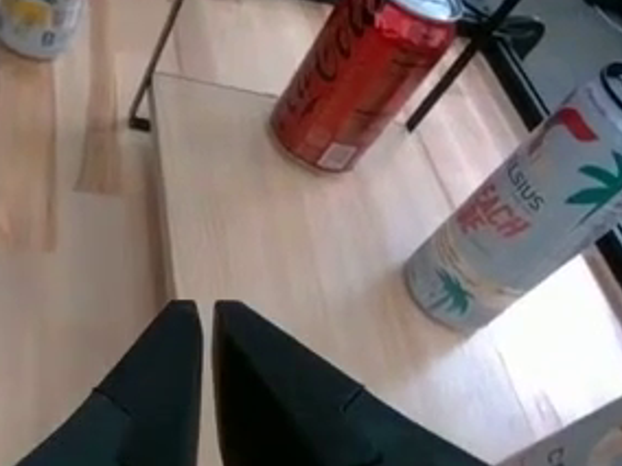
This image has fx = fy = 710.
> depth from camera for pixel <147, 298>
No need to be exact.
About 40 cm.
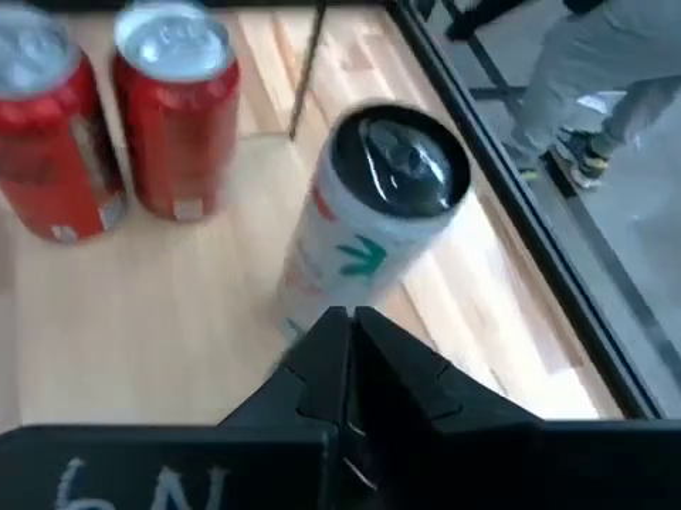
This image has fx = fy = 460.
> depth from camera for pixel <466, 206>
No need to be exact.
About 43 cm.
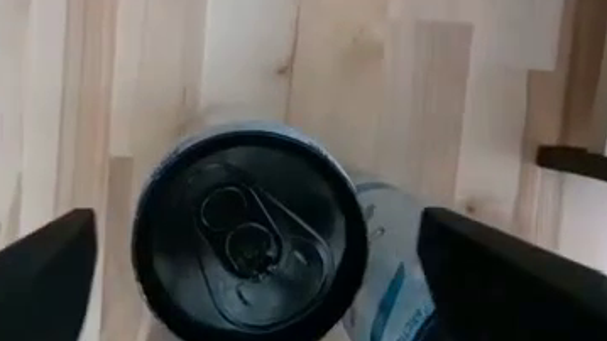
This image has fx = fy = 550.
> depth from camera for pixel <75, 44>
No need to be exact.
About 26 cm.
